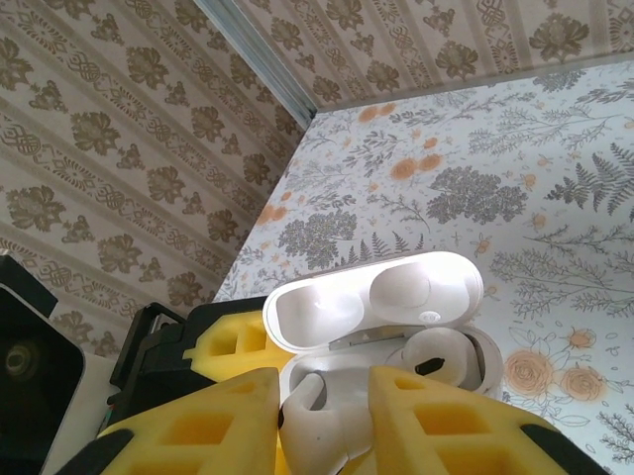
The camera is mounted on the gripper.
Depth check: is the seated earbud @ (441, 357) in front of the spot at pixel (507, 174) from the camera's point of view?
yes

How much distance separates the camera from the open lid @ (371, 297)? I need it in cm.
10.1 cm

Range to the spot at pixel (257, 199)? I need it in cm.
82.0 cm

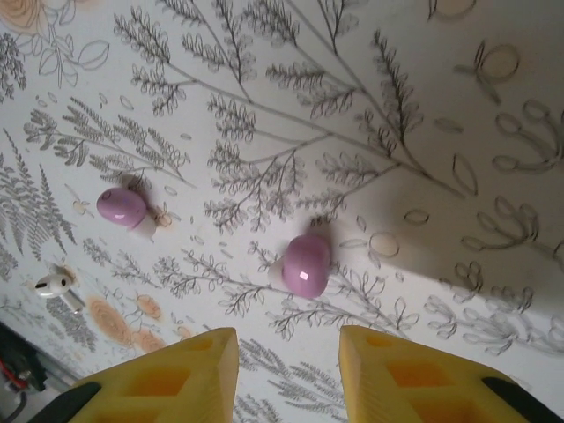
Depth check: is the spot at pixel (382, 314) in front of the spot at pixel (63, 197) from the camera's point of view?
yes

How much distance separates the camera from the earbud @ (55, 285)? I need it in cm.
22.1 cm

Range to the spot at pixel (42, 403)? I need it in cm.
41.0 cm

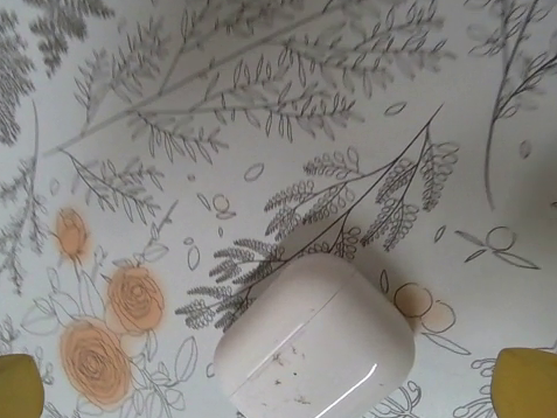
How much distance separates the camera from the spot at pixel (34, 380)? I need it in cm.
8.9 cm

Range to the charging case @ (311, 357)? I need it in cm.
12.6 cm

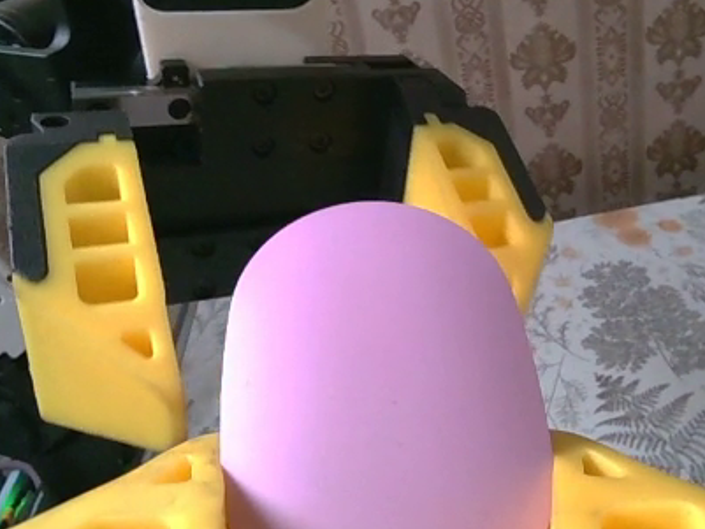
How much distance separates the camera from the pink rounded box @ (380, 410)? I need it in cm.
8.1 cm

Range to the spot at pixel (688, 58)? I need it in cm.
69.5 cm

